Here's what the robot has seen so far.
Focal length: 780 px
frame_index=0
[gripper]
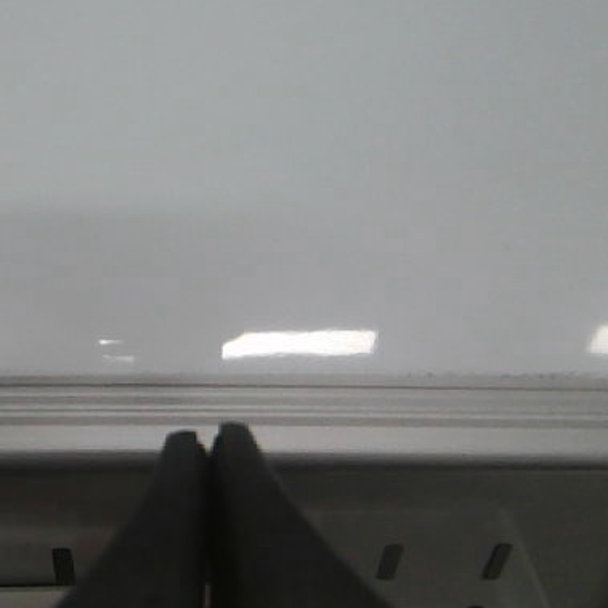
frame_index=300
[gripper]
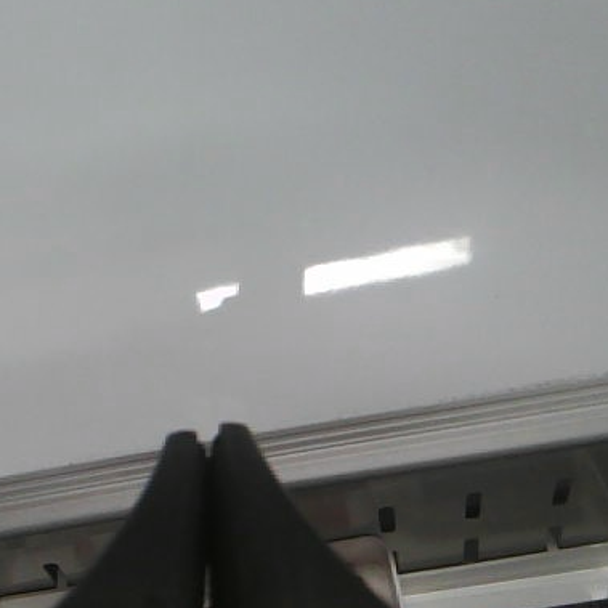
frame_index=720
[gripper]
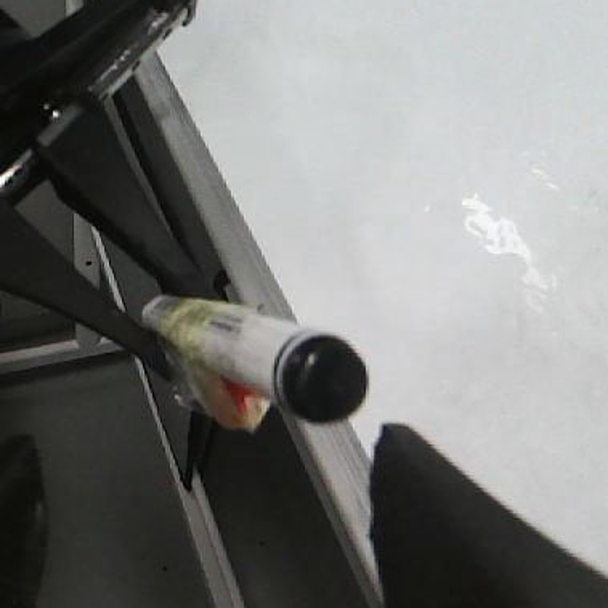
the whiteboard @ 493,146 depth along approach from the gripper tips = 204 mm.
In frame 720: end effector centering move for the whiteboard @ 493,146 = Right by 112 mm / up by 9 mm.
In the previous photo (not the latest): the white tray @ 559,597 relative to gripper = Right by 169 mm / down by 209 mm / forward by 201 mm.
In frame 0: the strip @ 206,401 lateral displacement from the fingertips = Left by 1 mm.
